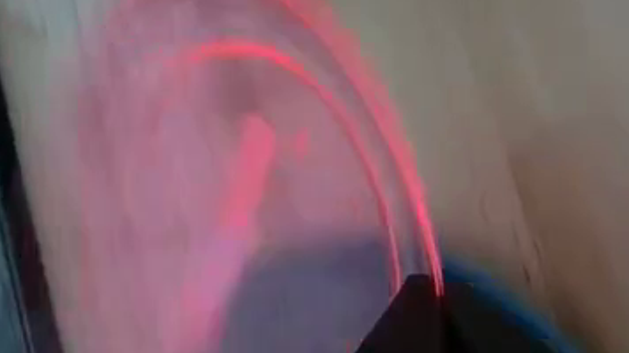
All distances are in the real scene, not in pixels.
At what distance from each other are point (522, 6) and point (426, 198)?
0.275 ft

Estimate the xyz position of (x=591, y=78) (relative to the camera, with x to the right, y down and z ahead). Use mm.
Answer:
(98, -35, 193)

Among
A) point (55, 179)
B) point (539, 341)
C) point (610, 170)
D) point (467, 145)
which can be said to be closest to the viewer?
point (539, 341)

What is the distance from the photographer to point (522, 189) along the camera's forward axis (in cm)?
20.8

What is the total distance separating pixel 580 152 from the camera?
0.636 ft

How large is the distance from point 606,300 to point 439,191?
0.078m

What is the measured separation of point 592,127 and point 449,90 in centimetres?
6.0

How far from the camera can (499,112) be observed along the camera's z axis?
0.708ft

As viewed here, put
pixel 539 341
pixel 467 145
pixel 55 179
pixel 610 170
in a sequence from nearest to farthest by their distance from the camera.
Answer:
pixel 539 341
pixel 610 170
pixel 467 145
pixel 55 179

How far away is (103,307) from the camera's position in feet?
1.335

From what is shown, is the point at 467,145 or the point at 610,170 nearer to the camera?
the point at 610,170

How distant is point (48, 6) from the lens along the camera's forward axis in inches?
18.12

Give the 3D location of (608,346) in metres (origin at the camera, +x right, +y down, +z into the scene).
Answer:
(0.102, 0.059, 0.184)

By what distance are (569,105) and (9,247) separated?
0.439 metres

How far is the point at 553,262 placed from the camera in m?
0.199

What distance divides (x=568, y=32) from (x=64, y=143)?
367 mm

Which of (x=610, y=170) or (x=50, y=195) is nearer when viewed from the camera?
(x=610, y=170)

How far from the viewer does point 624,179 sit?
18.4 cm

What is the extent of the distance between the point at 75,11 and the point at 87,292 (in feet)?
0.648

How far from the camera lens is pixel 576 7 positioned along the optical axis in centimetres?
19.7

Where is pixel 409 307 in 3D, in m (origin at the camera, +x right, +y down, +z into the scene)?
(0.015, 0.020, 0.087)

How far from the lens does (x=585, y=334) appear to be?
0.623ft

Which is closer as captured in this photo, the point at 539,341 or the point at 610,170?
the point at 539,341
